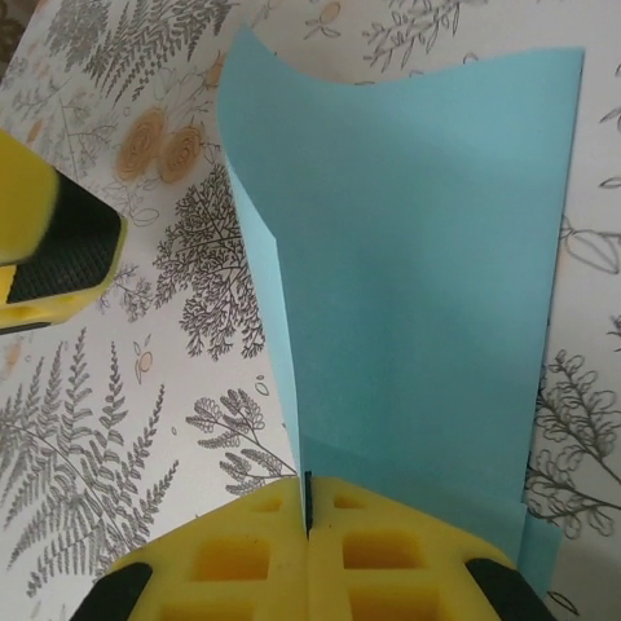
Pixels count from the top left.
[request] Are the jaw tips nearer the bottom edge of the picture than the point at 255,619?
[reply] No
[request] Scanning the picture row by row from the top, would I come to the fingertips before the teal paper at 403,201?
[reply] No
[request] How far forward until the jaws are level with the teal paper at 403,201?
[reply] 6 cm
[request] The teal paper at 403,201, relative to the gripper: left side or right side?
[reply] Right
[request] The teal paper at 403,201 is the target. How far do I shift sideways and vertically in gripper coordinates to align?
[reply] 2 cm right / 4 cm up
